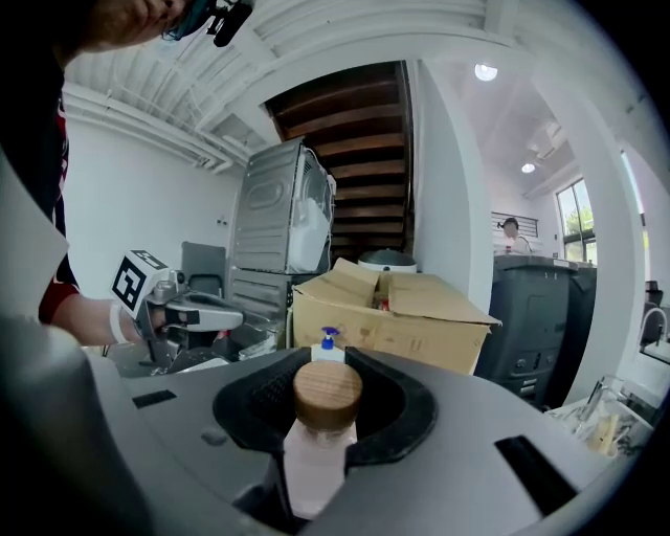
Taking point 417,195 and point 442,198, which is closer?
point 442,198

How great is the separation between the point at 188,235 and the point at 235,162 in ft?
3.742

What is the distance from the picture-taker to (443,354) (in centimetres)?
28.2

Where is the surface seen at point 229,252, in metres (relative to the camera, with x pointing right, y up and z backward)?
(-1.643, 0.241, -2.206)

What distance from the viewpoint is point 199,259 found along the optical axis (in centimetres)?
163.1

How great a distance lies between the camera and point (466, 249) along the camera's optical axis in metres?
0.484

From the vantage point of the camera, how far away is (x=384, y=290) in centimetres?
84.1

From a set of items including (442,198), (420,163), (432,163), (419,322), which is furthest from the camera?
(420,163)

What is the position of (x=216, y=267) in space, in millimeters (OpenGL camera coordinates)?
(-1621, 10, -1868)

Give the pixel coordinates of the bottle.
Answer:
[327, 394]

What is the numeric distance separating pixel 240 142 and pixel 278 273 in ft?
5.693

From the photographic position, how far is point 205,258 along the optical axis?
1.713 metres

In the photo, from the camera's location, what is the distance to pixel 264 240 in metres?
0.841

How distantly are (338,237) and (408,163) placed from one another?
1.381m

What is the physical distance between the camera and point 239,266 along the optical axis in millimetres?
914

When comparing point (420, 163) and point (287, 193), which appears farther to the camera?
point (420, 163)

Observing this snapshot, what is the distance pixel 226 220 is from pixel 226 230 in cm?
16.3

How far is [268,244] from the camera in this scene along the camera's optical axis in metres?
0.831
